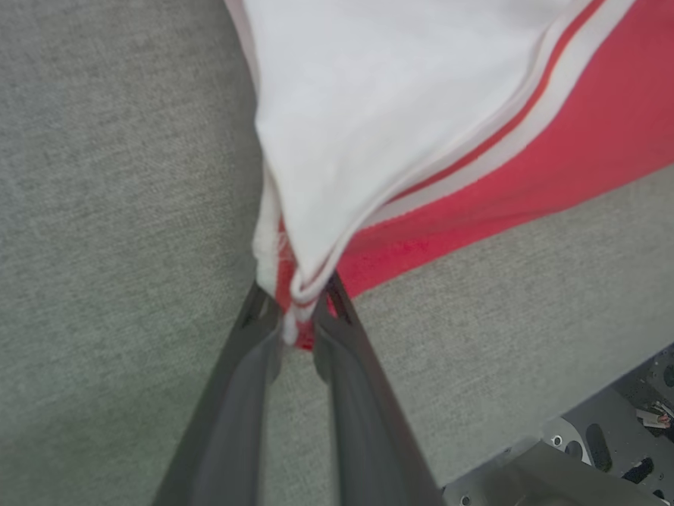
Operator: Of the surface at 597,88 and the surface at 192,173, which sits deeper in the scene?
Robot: I think the surface at 597,88.
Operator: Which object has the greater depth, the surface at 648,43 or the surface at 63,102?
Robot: The surface at 648,43 is deeper.
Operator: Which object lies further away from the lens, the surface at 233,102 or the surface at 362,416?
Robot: I'd go with the surface at 233,102.
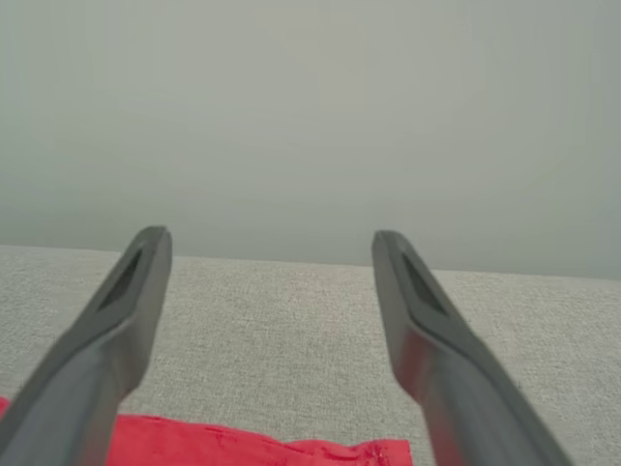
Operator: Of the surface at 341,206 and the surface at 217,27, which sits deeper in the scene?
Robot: I think the surface at 341,206.
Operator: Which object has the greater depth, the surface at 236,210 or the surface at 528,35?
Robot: The surface at 236,210 is deeper.
